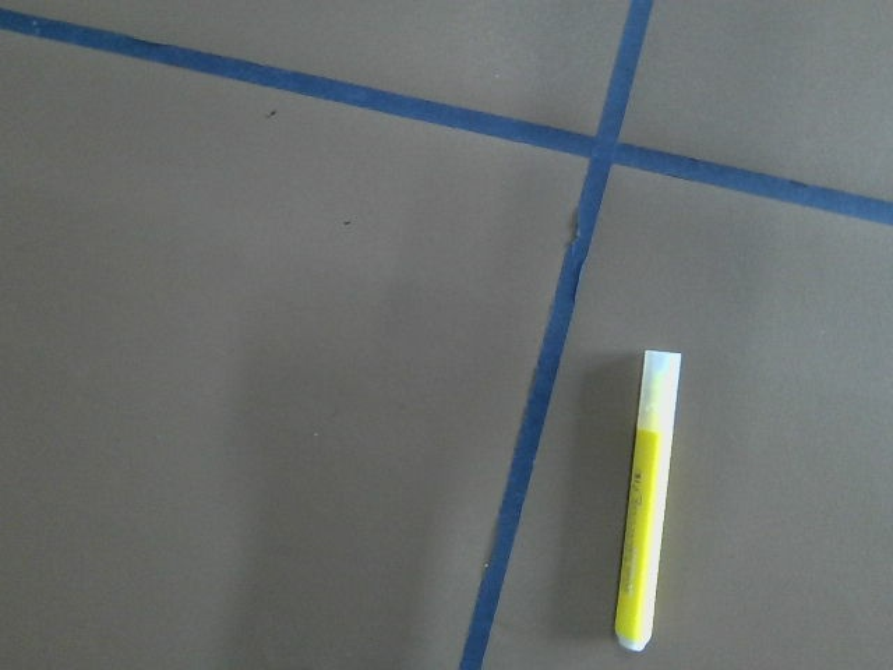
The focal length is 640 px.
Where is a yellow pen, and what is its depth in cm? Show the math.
Location: (634, 624)
Opposite edges: (629, 499), (664, 502)
Size in pixels = √((664 − 629)² + (502 − 499)²) = 35 px
Physical size ≈ 1.5 cm
Depth = focal length × physical size / size in pixels = 640 × 1.5 / 35 = 27.4 cm
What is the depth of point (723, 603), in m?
0.30
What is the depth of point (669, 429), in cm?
29.1
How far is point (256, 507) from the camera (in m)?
0.32
